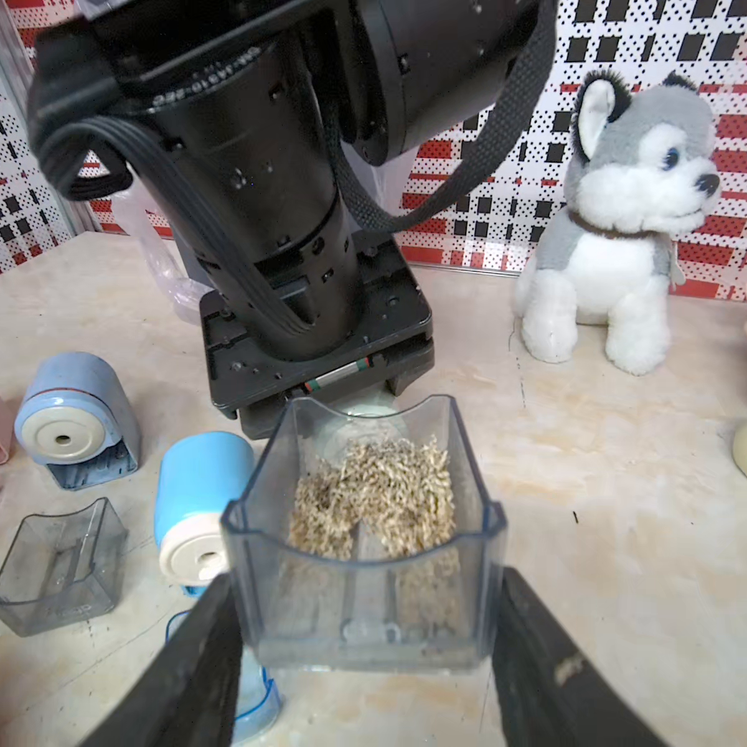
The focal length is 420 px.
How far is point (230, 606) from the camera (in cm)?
8.3
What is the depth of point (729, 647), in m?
0.23
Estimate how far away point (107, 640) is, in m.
0.25
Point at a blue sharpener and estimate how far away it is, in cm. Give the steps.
Position in the image: (78, 434)
Edges: (47, 359), (99, 484)
Size in pixels = sqrt((99 - 47)^2 + (484 - 359)^2) = 135 px
Actual size: about 10.0 cm
Distance = focal length * actual size / size in pixels = 420 * 10.0 / 135 = 31.1 cm
